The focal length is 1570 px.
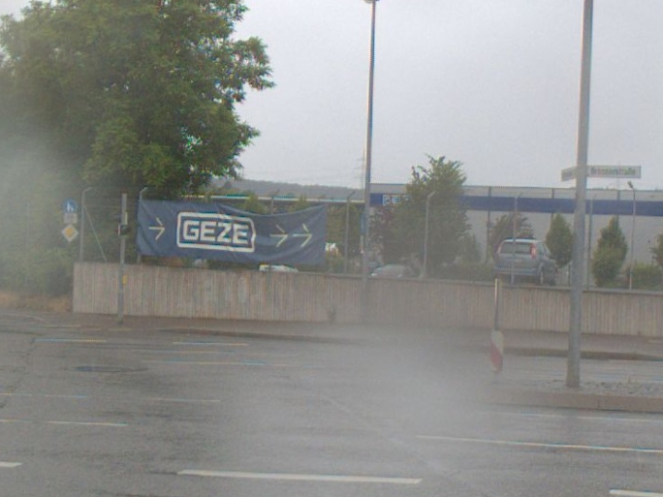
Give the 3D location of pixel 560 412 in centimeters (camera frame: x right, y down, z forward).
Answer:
(255, 175, 1765)

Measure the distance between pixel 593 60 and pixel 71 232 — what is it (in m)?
29.3

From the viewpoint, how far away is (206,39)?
172 ft

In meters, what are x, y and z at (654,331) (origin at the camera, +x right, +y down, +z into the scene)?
(7.18, 1.77, 35.36)

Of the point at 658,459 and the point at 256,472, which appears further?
the point at 658,459

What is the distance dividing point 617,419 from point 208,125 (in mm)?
34464

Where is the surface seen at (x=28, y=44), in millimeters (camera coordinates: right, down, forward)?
(-10135, -6546, 51976)

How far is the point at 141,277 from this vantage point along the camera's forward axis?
4490 cm

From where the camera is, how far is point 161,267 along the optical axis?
1749 inches

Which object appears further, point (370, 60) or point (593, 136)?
point (370, 60)

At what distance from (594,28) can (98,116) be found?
31671 millimetres

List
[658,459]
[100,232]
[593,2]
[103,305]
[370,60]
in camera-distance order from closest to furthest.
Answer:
[658,459]
[593,2]
[370,60]
[103,305]
[100,232]

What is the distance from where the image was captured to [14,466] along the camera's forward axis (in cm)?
1162

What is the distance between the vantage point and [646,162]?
20044mm

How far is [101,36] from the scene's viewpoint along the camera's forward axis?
46.2 metres

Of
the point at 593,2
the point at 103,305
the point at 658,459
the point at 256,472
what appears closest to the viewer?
the point at 256,472

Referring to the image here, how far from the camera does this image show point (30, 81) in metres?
50.3

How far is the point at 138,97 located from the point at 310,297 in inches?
586

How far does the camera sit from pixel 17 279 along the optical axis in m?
59.3

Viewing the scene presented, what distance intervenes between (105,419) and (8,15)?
1714 inches

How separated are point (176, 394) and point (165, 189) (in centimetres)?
3138

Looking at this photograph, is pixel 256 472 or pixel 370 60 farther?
pixel 370 60

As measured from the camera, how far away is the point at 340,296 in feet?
132
